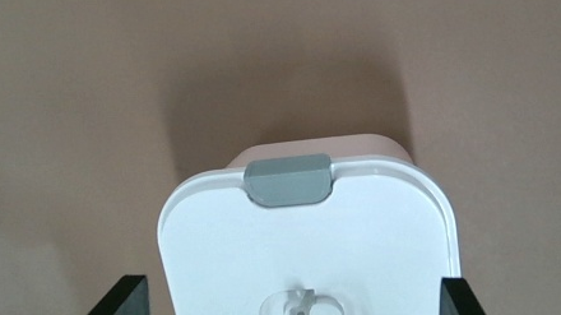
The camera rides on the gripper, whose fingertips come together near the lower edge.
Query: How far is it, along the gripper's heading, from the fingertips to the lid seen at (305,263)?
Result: 21.7 centimeters
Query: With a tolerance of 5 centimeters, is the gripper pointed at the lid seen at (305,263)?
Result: No
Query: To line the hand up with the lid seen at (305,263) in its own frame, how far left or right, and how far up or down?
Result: Left 0.6 centimeters; down 7.2 centimeters
